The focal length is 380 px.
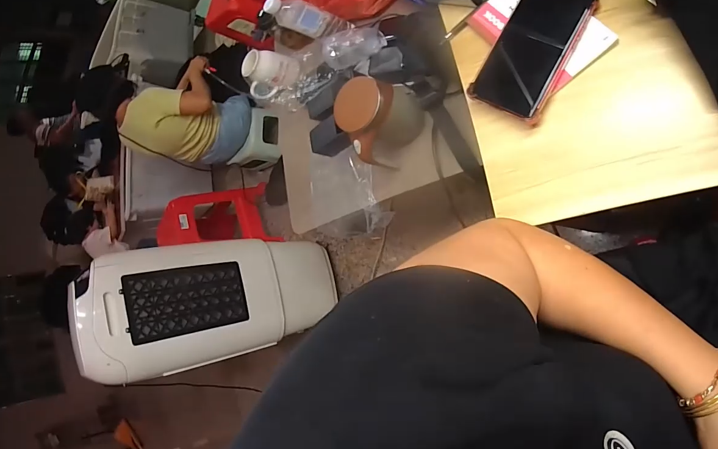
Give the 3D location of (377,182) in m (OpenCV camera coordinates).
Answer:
(0.032, -0.076, 0.683)

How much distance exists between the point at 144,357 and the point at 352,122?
0.785 metres

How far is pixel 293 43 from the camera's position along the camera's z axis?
852mm

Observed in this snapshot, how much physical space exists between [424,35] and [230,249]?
2.834 feet

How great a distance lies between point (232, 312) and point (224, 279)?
0.100 m

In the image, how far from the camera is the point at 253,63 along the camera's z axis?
2.597 feet

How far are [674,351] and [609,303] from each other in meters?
0.061

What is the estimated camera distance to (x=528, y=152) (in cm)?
33.4

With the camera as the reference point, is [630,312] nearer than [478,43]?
Yes

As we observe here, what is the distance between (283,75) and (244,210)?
0.957 metres

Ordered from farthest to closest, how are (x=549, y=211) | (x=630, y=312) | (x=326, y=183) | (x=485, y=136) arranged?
(x=326, y=183), (x=485, y=136), (x=549, y=211), (x=630, y=312)

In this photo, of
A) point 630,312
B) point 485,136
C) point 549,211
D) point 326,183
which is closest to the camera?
point 630,312

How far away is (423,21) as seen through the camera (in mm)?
561

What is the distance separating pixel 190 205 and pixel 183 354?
0.777 m

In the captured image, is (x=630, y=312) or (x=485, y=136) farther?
(x=485, y=136)

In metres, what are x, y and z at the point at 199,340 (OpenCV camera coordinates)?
(-0.466, 0.307, 0.967)

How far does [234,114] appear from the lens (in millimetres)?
1477

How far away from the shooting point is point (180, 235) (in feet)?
4.740

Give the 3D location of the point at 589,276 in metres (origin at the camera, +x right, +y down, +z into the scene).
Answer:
(0.163, 0.033, 0.229)

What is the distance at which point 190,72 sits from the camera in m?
1.371

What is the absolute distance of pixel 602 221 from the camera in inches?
33.08

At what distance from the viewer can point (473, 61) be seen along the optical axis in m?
0.368
